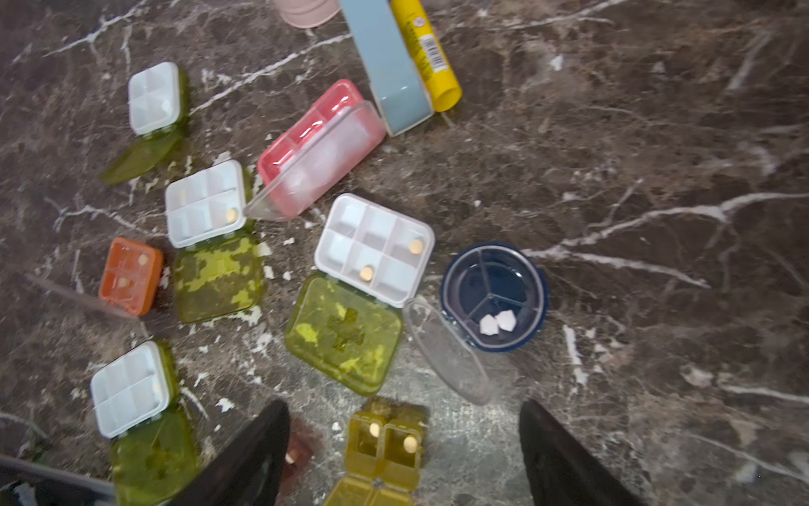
**How far do the fingertips need to slide left or right to match up with the round dark-blue pillbox near [494, 296]?**
right by 67 mm

**how much sideways and how much vertical for the gripper to target the yellow glue stick near [426, 53]**
right by 18 mm / up by 120 mm

**Should you shift left or right to be lined up with the olive pillbox near [384, 441]?**
left

**How far is the olive pillbox near [384, 441] displaced vertically from the end effector's aim, in the end effector frame?**
down by 126 mm

